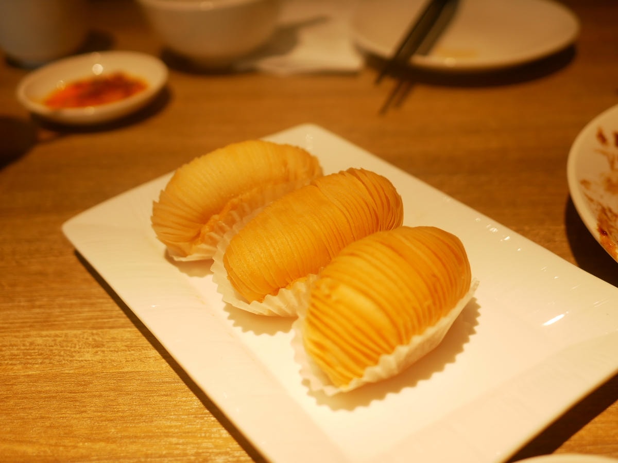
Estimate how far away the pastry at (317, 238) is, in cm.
28.9
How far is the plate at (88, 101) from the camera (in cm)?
45.1
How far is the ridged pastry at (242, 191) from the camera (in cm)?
31.5
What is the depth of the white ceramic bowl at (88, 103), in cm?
45.1
